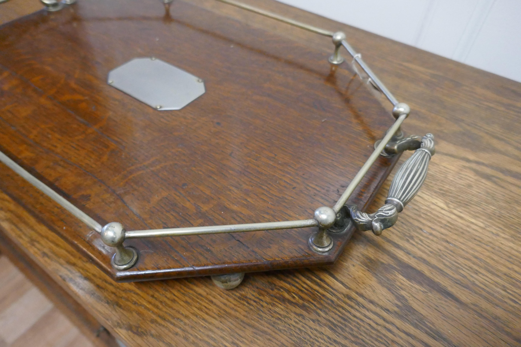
Prompt: How much is the width of the ball finial on post at pixel 116,242? Round it. Write numbers in words.
Response: two centimetres

Prompt: What's the real length of the brass rod at pixel 220,228, longest dimension? Round it. Write numbers in words.
Response: fourteen centimetres

Prompt: To pick up the fluted silver handle, how wide is it across? Round it. Write numbers in words.
Response: two centimetres

Prompt: How far is the fluted silver handle from me, looking through this camera? Round it. Write numbers in words.
Response: forty-five centimetres

